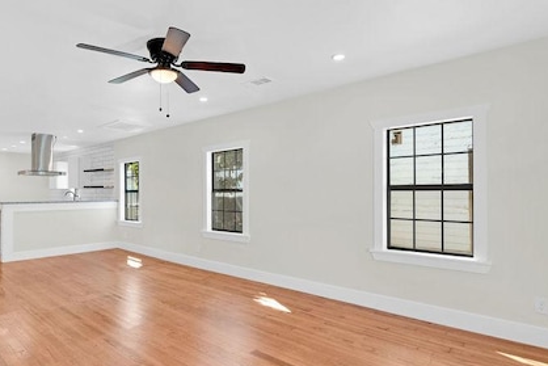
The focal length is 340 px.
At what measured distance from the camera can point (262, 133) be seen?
16.6 ft

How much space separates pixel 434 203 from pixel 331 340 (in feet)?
5.94

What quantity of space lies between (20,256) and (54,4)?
5679 millimetres

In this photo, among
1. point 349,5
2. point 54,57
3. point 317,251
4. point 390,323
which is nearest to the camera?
point 349,5

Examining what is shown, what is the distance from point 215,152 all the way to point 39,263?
386 centimetres

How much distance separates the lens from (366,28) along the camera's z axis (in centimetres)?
285

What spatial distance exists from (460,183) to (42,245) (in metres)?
7.13

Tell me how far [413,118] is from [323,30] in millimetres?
1499

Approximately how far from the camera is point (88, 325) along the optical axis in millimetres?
3094

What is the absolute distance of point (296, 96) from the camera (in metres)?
4.66

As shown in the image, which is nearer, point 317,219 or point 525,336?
point 525,336

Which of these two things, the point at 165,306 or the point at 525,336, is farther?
the point at 165,306

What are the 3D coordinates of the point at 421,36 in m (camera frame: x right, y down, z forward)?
(1.17, -1.19, 3.04)

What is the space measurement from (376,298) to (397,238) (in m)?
0.71

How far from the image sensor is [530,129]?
3.24 meters

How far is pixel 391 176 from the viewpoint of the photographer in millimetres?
4042

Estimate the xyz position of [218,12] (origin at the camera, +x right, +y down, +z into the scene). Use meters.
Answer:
(-0.41, -1.20, 2.46)

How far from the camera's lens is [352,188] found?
13.6ft

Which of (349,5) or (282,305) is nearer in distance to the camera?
(349,5)

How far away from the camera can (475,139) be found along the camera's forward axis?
3462mm

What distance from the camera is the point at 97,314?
135 inches

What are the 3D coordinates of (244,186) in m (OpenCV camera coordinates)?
(-0.48, 0.07, 5.23)

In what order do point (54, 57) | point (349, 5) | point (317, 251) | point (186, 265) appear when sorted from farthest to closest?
point (186, 265) → point (317, 251) → point (54, 57) → point (349, 5)
